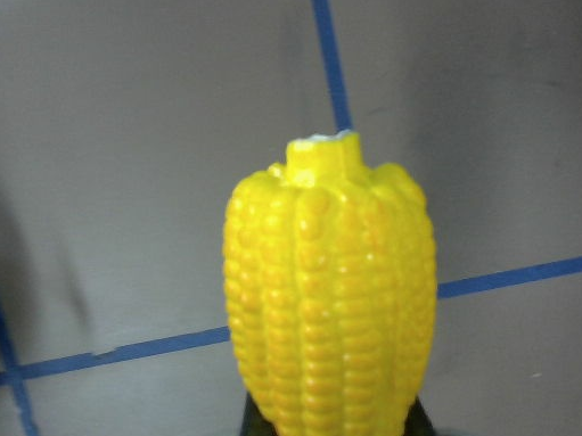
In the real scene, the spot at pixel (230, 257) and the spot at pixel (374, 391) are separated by 4.4 cm, point to point.
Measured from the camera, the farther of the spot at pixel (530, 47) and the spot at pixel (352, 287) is the spot at pixel (530, 47).
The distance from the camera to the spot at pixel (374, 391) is 11.7 cm.
